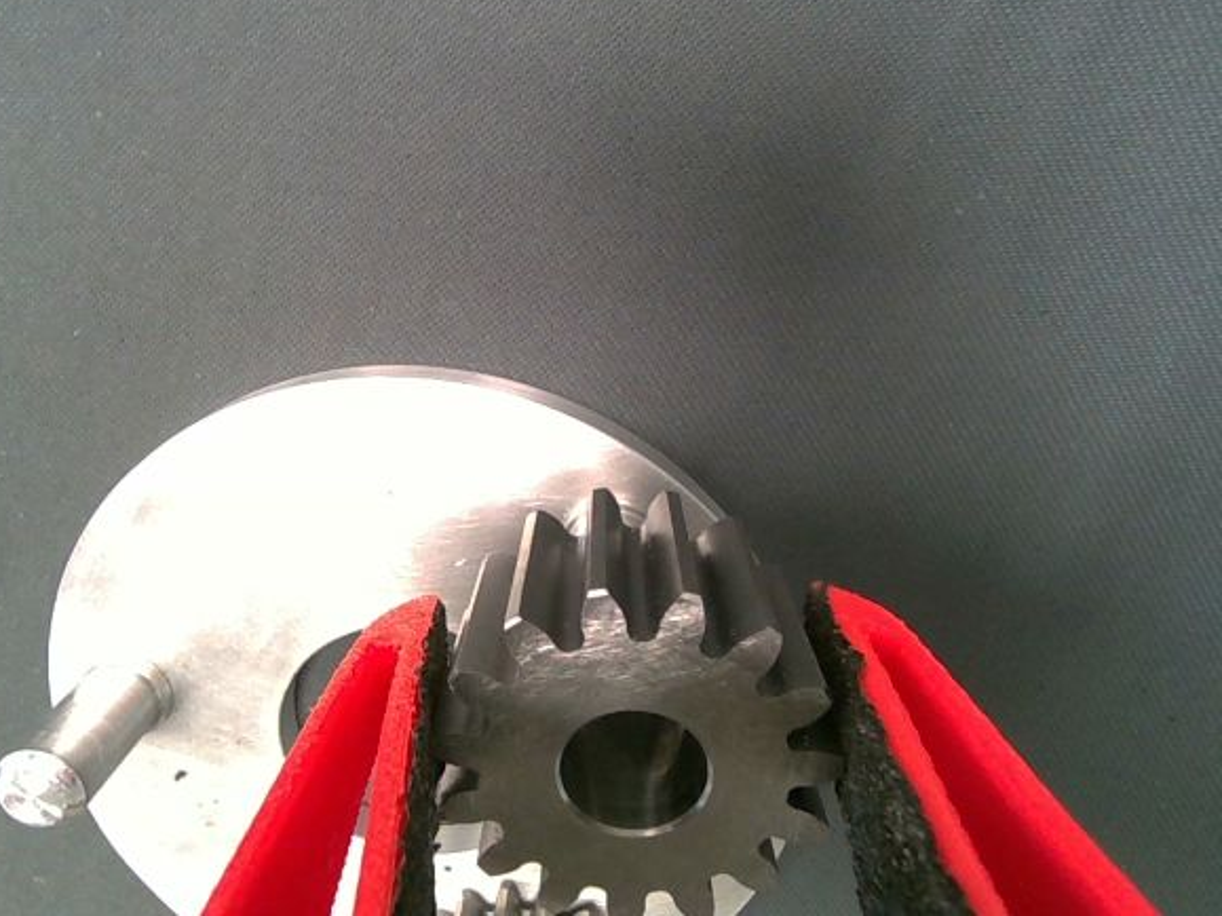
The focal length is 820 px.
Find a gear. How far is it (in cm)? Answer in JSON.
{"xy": [642, 746], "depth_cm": 8.9}
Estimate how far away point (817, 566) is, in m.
0.134
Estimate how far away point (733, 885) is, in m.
0.109
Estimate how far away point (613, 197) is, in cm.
11.8
